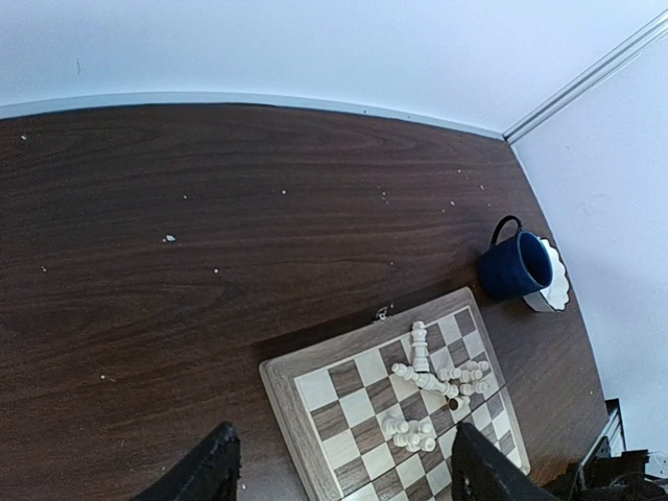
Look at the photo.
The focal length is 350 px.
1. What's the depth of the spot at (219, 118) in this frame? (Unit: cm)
38.0
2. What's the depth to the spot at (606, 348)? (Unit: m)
0.647
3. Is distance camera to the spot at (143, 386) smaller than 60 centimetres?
yep
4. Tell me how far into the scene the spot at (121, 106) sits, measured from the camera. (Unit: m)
0.322
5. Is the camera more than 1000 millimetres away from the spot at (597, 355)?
nope
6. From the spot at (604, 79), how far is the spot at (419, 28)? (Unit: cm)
51.6
